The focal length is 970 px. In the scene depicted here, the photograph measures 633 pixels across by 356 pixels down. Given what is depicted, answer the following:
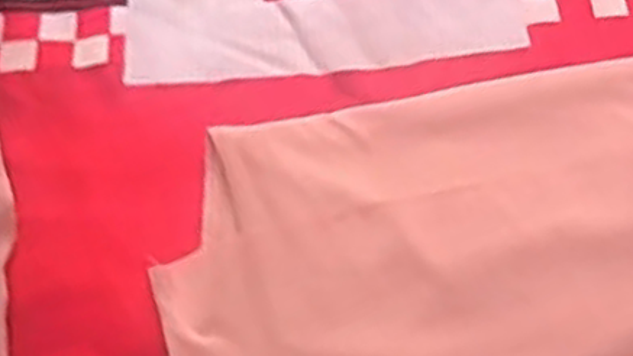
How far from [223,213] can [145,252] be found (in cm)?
5.5

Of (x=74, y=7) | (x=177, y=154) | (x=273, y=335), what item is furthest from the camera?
(x=74, y=7)

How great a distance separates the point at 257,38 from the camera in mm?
725

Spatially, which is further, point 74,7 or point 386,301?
point 74,7

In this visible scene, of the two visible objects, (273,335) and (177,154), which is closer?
(273,335)

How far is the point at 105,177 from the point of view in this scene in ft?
2.15

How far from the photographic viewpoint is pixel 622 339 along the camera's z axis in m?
0.59

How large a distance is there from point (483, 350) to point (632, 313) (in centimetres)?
9.9

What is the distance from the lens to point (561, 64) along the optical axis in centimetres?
69.6

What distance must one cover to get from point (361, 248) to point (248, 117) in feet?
0.45

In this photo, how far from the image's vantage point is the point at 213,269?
61.9cm

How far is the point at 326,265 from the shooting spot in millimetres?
615

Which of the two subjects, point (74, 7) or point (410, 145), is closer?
point (410, 145)

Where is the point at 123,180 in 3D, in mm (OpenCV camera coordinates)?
(-128, 2, 655)

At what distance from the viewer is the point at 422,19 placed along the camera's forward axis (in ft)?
2.37

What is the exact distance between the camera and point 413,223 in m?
0.63

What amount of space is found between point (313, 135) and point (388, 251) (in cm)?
9.9

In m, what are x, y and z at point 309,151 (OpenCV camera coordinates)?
(-0.005, -0.018, 0.652)

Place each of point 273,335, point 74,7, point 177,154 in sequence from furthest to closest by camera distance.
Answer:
point 74,7, point 177,154, point 273,335

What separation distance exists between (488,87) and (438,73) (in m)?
0.04

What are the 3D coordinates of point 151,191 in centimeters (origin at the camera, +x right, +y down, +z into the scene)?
(-10.9, 0.9, 65.1)

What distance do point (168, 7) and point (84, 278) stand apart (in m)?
0.23

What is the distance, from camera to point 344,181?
64.1cm
